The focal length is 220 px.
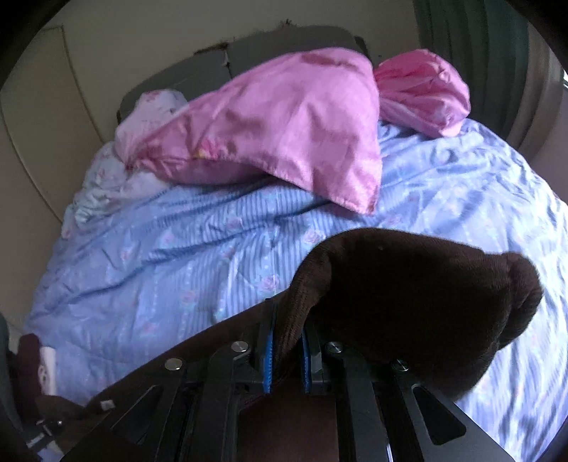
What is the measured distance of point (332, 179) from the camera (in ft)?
0.865

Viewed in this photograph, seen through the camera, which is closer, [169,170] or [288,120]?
[288,120]

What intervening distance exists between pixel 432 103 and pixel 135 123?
919 mm

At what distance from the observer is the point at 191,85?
3.418 feet

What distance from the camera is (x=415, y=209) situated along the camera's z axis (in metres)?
0.254

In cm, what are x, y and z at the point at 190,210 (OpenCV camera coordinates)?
(-15.0, -5.3, 31.2)

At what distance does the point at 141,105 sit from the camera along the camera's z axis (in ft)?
1.967

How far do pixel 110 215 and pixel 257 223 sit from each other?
0.423 m

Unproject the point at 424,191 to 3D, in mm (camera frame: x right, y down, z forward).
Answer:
(198, -78, 268)

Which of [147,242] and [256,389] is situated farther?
[147,242]

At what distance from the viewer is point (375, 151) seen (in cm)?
27.7

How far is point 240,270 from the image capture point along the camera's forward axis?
0.779ft

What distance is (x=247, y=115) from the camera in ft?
0.912

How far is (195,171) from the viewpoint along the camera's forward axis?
0.324 metres

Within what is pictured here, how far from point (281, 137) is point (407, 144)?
0.253 metres

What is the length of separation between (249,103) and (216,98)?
98 millimetres

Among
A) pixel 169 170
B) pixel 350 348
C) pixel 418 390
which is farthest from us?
pixel 169 170

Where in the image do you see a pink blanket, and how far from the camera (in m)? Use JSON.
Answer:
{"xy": [284, 121], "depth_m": 0.266}
